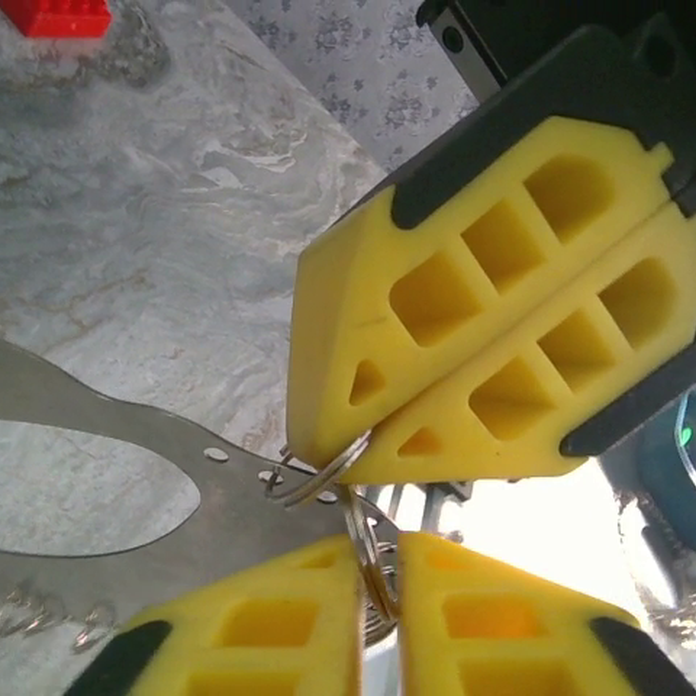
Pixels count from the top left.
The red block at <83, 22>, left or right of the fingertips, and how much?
Should be 198 mm left.

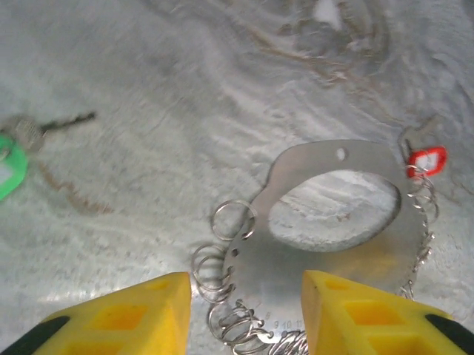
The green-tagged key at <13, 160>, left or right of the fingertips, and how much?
Should be 85 mm left.

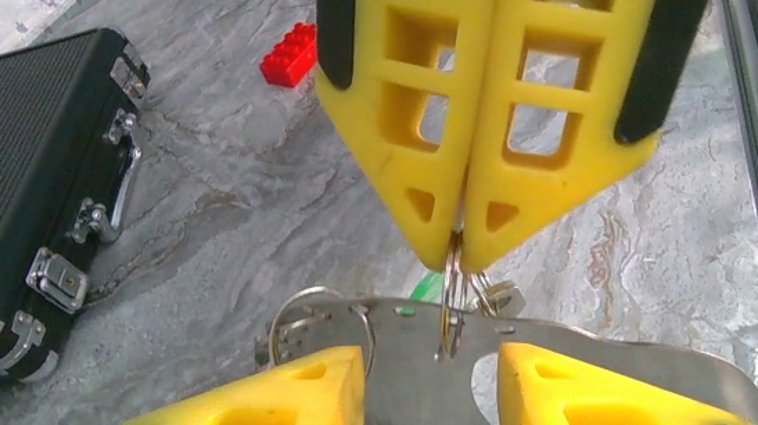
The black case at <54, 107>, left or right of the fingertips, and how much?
Should be 272 mm left.

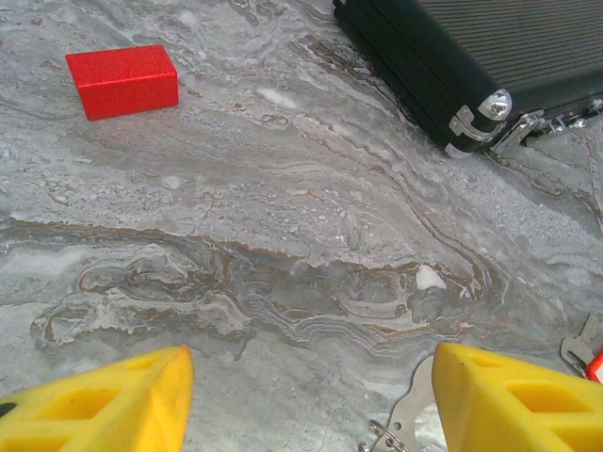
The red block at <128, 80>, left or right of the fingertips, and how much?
Should be 114 mm left.

